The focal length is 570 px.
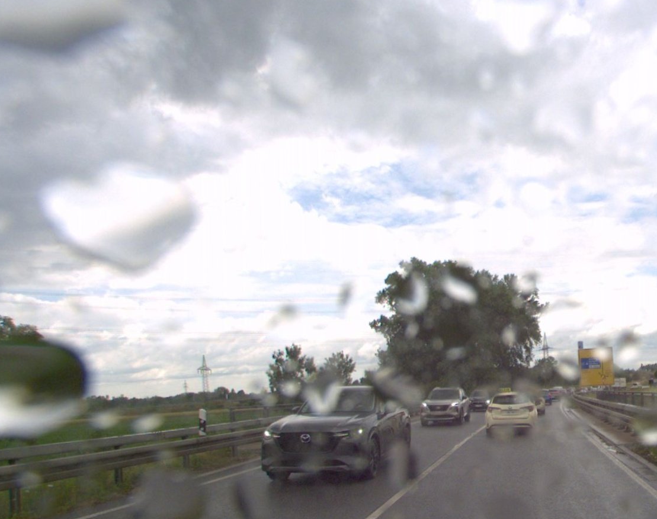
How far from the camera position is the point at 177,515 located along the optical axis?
25.7 ft

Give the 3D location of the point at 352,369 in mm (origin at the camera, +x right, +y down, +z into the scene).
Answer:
(3294, 14224, 78389)

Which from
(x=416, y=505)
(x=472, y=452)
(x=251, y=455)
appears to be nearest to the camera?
(x=416, y=505)

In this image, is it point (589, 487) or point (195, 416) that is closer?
point (589, 487)

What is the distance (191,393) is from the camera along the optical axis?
43.1ft

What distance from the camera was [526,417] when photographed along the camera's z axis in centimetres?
1697

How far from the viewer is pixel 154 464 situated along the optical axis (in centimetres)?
1350

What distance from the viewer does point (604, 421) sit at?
66.1ft

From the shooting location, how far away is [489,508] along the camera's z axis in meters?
6.69

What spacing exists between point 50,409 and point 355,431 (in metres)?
28.1

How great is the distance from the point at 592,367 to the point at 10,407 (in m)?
54.3

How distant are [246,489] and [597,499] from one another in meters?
5.73

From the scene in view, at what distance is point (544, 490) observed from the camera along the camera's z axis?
7.59 metres

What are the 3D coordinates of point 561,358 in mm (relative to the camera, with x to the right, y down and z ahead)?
(27290, 10683, 63415)

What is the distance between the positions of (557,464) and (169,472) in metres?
7.68

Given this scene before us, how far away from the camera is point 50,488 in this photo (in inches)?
379

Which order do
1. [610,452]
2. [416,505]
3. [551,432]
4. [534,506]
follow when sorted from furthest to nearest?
[551,432] → [610,452] → [416,505] → [534,506]

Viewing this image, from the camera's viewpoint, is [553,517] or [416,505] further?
[416,505]

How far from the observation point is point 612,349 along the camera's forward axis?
6093 centimetres

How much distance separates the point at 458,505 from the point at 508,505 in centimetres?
67

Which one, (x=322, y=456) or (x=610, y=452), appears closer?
(x=322, y=456)

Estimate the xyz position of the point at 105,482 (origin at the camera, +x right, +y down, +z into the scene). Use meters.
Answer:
(-3.75, 3.87, 10.99)

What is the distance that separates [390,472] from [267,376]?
2233 inches
